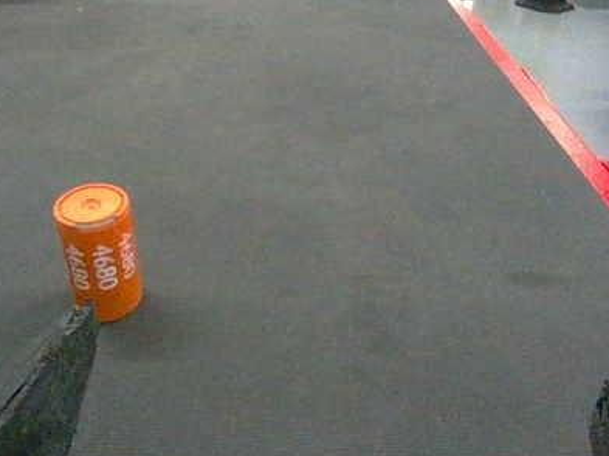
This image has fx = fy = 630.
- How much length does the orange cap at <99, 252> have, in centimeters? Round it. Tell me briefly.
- Taking its longest dimension, the orange cap at <99, 252> measures about 9 cm.
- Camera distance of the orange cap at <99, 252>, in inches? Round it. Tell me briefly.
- In camera coordinates, the orange cap at <99, 252> has a depth of 15 in.
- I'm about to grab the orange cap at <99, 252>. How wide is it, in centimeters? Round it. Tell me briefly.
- The orange cap at <99, 252> has a width of 4 cm.
